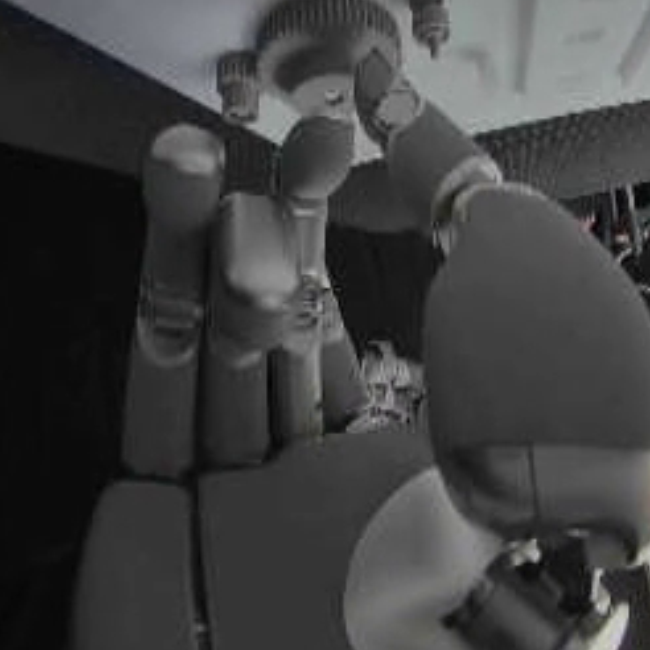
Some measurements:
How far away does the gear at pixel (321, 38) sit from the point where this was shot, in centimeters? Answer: 10.5cm from the camera.
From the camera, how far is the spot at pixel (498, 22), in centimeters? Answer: Looks like 11.0cm.
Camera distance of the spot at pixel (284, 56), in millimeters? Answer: It's roughly 115mm from the lens.
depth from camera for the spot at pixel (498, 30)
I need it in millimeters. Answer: The spot at pixel (498, 30) sits about 115mm away.
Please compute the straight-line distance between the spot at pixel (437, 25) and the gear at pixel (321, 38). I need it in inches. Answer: Just about 1.6in.
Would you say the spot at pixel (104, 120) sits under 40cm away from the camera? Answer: Yep
